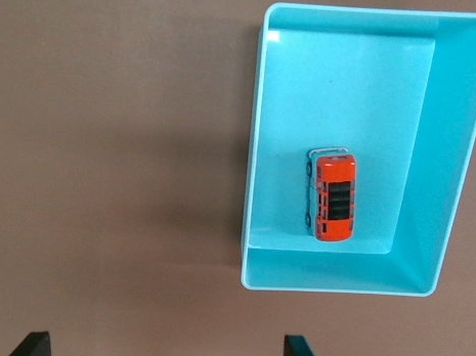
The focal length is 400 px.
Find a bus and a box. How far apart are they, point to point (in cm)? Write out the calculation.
Bus: at (333, 197), depth ≈ 49.0 cm
Box: at (380, 87), depth ≈ 50.6 cm
Offset across the image ≈ 15.7 cm
Depth offset = 50.6 - 49.0 = 1.6 cm
Distance = √(offset across the image² + depth offset²) = √(15.7² + 1.6²) = 15.8 cm
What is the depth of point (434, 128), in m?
0.49
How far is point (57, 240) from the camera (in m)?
0.57
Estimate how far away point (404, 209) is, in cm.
54.1
